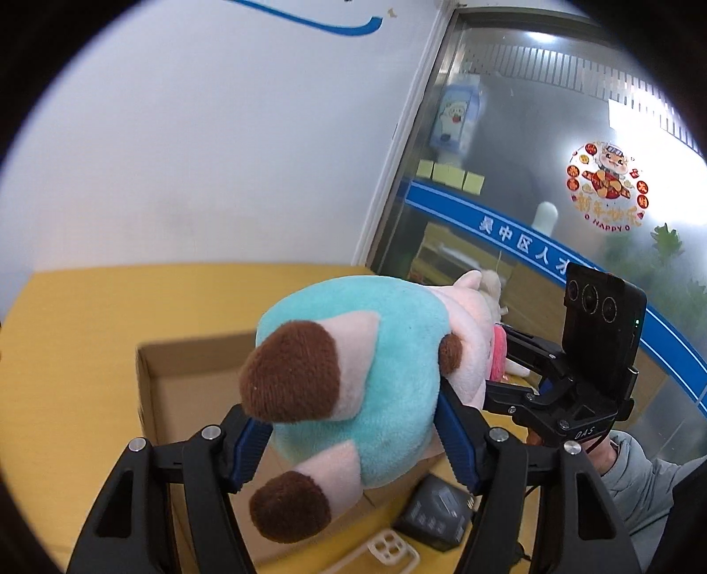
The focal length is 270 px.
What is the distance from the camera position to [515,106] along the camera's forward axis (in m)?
0.65

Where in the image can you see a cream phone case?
(391, 550)

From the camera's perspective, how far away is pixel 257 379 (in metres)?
0.07

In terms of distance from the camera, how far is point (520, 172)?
2.338 feet

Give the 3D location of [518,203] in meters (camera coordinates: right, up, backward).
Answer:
(0.549, 0.337, -0.740)

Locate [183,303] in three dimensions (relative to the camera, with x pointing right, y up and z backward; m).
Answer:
(-0.416, 0.003, -0.571)

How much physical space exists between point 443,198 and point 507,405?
0.98m

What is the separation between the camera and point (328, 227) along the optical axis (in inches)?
39.58

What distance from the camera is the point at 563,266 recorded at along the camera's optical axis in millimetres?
639

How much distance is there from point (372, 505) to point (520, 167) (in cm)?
100.9

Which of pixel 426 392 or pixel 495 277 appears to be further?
pixel 495 277

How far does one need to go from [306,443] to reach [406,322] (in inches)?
2.37

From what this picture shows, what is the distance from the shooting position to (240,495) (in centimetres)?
26.4

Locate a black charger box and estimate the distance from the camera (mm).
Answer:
(438,519), 273 mm

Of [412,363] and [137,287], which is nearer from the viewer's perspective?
[412,363]

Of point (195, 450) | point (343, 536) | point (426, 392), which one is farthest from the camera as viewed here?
point (343, 536)

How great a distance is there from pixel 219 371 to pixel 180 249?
49.7 cm

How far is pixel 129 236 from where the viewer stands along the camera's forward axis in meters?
0.57

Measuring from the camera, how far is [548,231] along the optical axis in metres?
0.68

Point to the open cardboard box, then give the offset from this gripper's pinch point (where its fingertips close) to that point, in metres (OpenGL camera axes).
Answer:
[177, 389], offset (-0.291, -0.105, -0.236)
